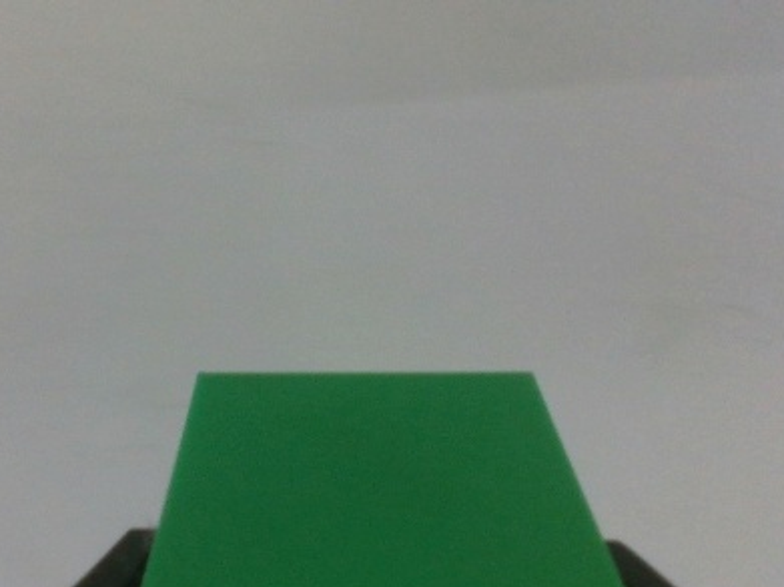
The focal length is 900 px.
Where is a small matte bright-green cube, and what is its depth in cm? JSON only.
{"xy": [381, 581], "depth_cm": 9.3}
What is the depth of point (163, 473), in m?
0.245
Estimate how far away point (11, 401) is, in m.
0.237
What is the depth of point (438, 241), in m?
0.236
